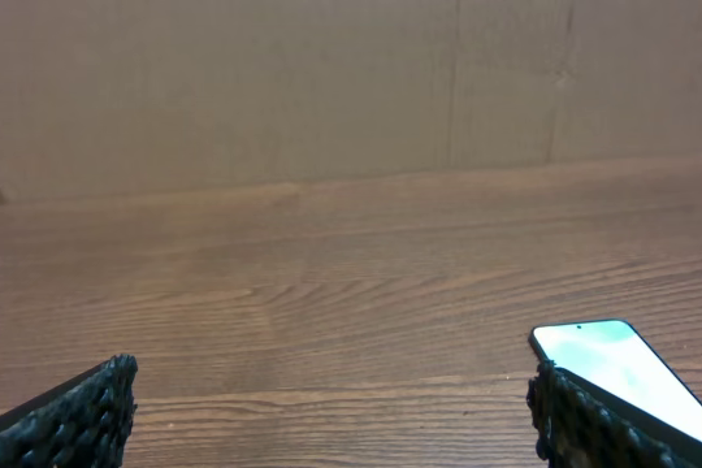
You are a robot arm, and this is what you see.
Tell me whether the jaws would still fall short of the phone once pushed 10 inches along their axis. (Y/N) N.
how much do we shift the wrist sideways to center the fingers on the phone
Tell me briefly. 7 inches right, roughly.
